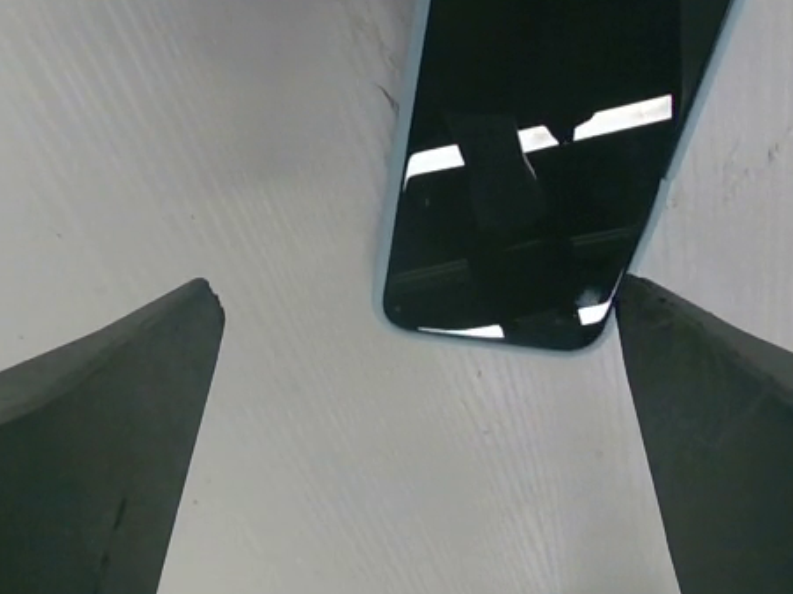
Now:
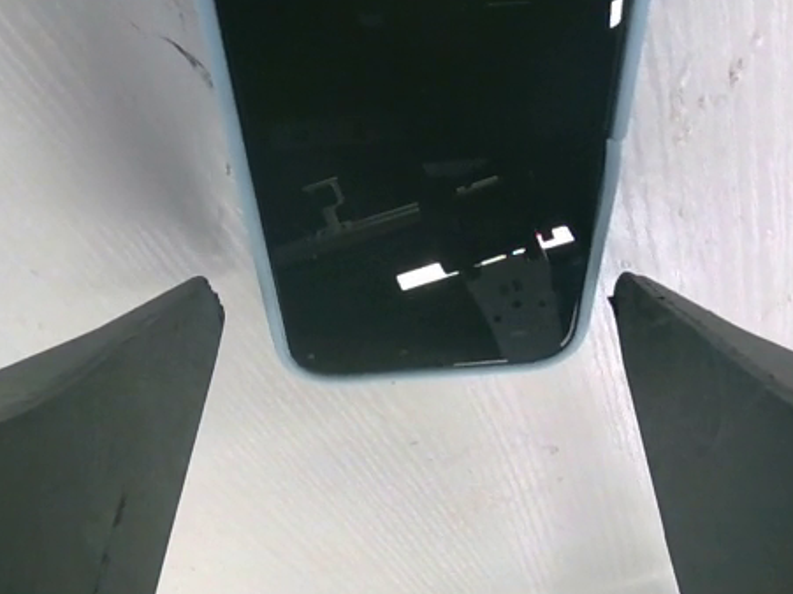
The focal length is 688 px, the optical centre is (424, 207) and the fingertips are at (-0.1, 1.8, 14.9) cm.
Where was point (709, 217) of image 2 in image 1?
[746, 262]
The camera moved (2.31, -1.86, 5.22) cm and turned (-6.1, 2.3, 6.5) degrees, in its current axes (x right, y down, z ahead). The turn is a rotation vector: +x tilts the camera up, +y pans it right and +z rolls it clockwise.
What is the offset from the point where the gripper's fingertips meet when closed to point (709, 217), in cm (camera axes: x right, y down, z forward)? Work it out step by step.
Same point in image 1: (746, 262)
Lens distortion: small
Corrected for the turn = (746, 262) rotated by (6.1, -2.3, -6.5) degrees = (713, 154)
Parallax in y = 154 - 217 = -63 px
Pixels from centre = 154 - 207 = -53 px
Depth = (focal length * move down - pixels from centre * move ahead) / parallax = (688 * (-1.86) - (-53) * 5.22) / (-63) = (-1279.68 - (-276.66)) / (-63) = -1003.02 / (-63) = 15.9 cm
Right of the camera = (x - centre x) * depth / focal length = (709 - 424) * 15.9 / 688 = 6.6 cm
Down from the camera = (y - centre y) * depth / focal length = (217 - 207) * 15.9 / 688 = 0.2 cm
Offset = (right, down, depth) - fingertips = (6.6, 0.2, 15.9) - (-0.1, 1.8, 14.9) = (6.7, -1.6, 1.0) cm
Between the fingers? no
